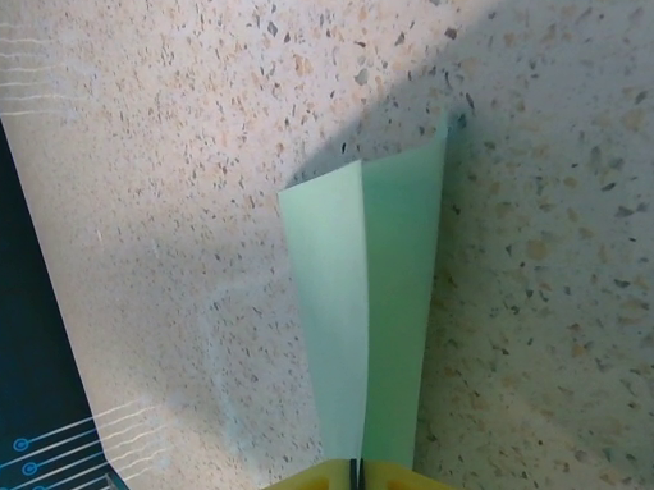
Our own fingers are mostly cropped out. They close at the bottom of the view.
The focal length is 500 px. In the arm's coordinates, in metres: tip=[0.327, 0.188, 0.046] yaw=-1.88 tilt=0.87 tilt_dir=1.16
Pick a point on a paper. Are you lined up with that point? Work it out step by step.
Paper: at (362, 221)
Going straight down, the gripper lands at: (487, 407)
Gap right in the picture ~ -0.032 m
Gap up in the picture ~ 0.039 m
Picture right, in the arm's axes = (cos(yaw), sin(yaw)) = (cos(-1.88), sin(-1.88)) = (-0.304, -0.953)
Picture up, in the arm's axes = (-sin(yaw), cos(yaw)) = (0.953, -0.304)
Move = gap right * picture right + gap up * picture up = -0.032 * (-0.304, -0.953) + 0.039 * (0.953, -0.304) = (0.047, 0.019) m
New position = tip + move = (0.327, 0.188) + (0.047, 0.019) = (0.374, 0.207) m
Length of the move = sqrt(0.047**2 + 0.019**2) = 0.051 m
Lined up (within 0.02 m)? 0.051 >= 0.02, so no
